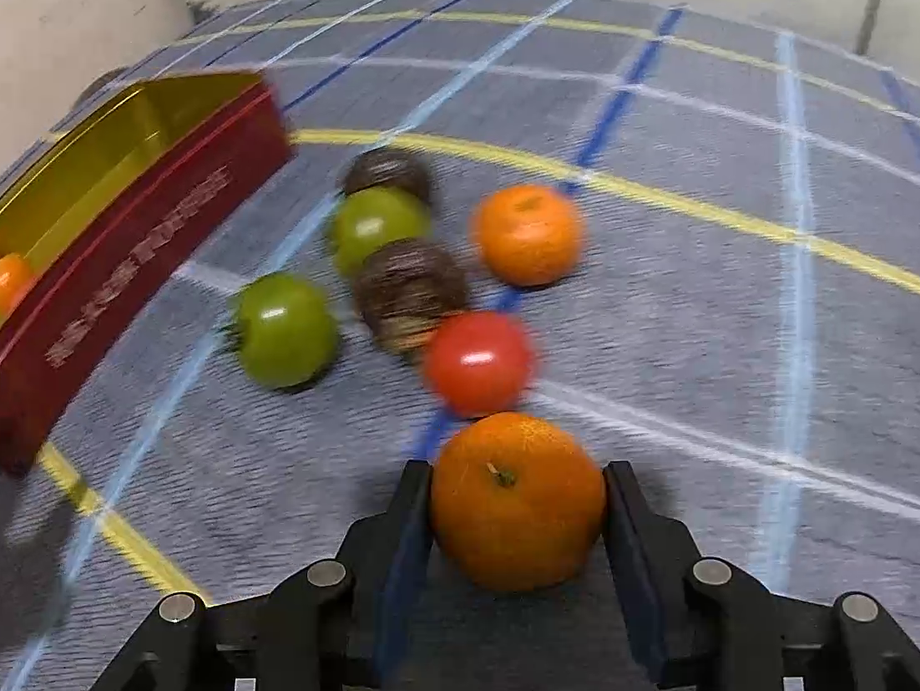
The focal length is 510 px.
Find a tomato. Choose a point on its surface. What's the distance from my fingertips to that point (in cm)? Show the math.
Where the fingertips would meet: at (519, 484), depth ≈ 12.9 cm
Tomato: at (480, 358), depth ≈ 13.6 cm
Forward = object depth - fingertip depth = 13.6 - 12.9 = 0.7 cm
Right of the fingertips ≈ -1.0 cm
Down from the fingertips ≈ -3.2 cm
Straight-line distance = sqrt(forward^2 + right^2 + down^2) = sqrt(0.7^2 + (-1.0)^2 + (-3.2)^2) = 3.4 cm
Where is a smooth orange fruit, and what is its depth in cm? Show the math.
Position in the image: (518, 493)
Edge pixels: (431, 495), (603, 511)
Size in the image = sqrt((603 - 431)^2 + (511 - 495)^2) = 173 px
Physical size ≈ 3.6 cm
Depth = focal length * physical size / size in the image = 510 * 3.6 / 173 = 10.6 cm
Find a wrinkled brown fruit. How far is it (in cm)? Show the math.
Position in the image: (411, 286)
Edge pixels: (364, 323), (454, 259)
Size in the image = sqrt((454 - 364)^2 + (323 - 259)^2) = 110 px
Physical size ≈ 3.3 cm
Depth = focal length * physical size / size in the image = 510 * 3.3 / 110 = 15.3 cm
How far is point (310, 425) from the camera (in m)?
0.153
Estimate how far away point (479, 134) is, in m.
0.249
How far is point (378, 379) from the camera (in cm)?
16.2
